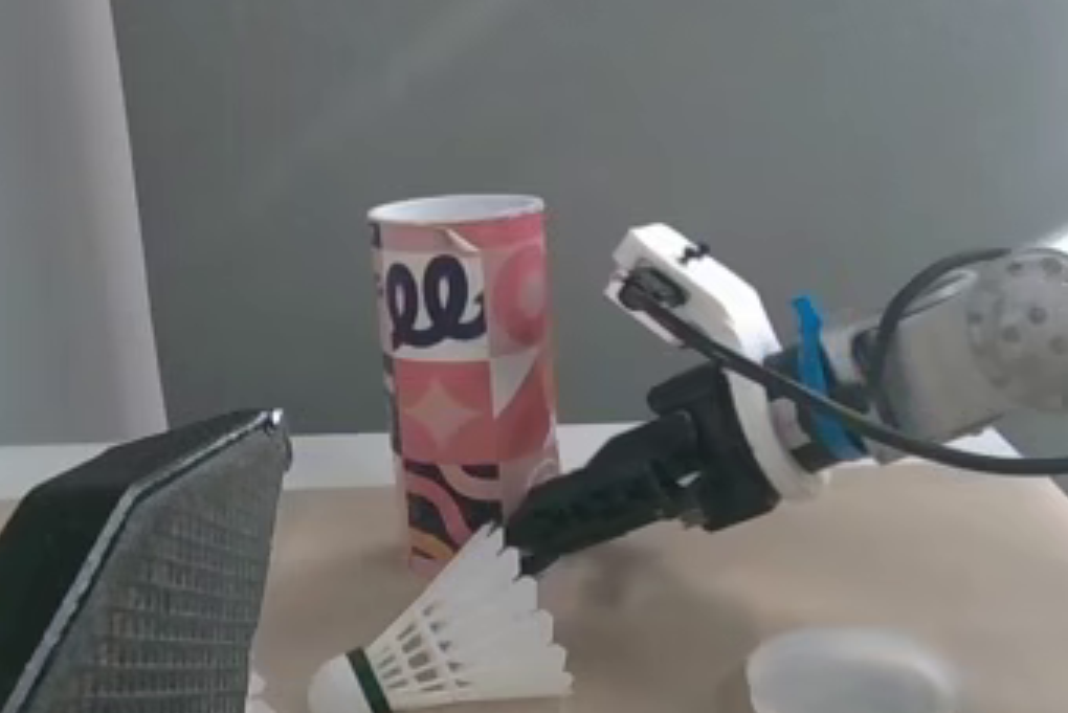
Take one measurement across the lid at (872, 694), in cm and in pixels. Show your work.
Real size ≈ 6.8 cm
Edges: (749, 694), (956, 694)
Size in the image = 956 - 749 = 207 px
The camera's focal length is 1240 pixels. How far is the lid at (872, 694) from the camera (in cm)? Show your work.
Depth = focal length · real size / size in the image = 1240 · 6.8 / 207 = 40.7 cm
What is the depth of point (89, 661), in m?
0.066
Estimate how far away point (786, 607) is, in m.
0.488
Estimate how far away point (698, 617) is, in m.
0.485
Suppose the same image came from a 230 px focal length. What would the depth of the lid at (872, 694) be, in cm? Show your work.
Depth = focal length · real size / size in the image = 230 · 6.8 / 207 = 7.6 cm
